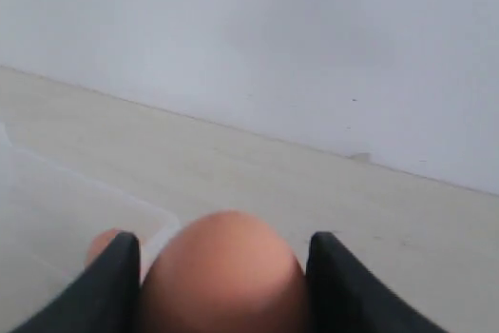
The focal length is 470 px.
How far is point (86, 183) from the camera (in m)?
0.376
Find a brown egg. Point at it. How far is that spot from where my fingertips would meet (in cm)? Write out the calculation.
Where the fingertips would meet: pixel (225, 266), depth ≈ 12.0 cm
Brown egg: pixel (223, 321), depth ≈ 8.7 cm
Ahead = object depth − fingertip depth = 8.7 − 12.0 = -3.3 cm
Right of the fingertips ≈ 0.0 cm
Down from the fingertips ≈ 0.1 cm
Straight-line distance = √(ahead² + right² + down²) = √((-3.3)² + 0.0² + 0.1²) = 3.3 cm
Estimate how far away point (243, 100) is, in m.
0.532
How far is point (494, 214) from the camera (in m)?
0.395
